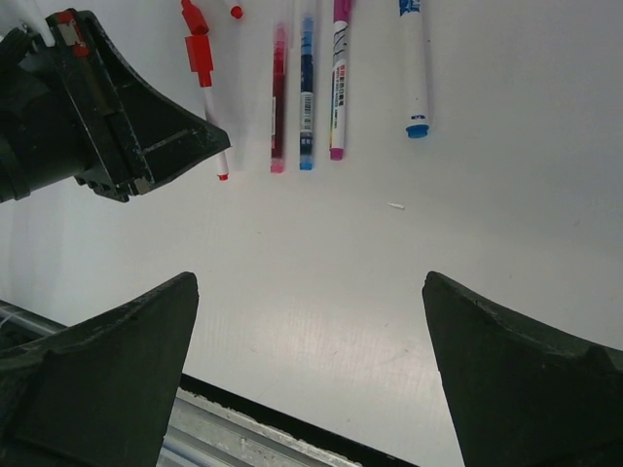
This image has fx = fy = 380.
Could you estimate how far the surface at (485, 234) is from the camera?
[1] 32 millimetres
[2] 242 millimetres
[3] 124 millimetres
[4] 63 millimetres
2

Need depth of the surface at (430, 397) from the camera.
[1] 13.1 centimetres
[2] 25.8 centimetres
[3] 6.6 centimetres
2

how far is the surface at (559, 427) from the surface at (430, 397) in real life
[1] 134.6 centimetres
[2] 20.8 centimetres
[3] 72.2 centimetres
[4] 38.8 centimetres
2

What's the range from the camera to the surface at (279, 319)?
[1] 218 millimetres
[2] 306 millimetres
2

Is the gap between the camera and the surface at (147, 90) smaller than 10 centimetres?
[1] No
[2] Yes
1

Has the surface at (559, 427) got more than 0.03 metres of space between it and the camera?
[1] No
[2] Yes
2

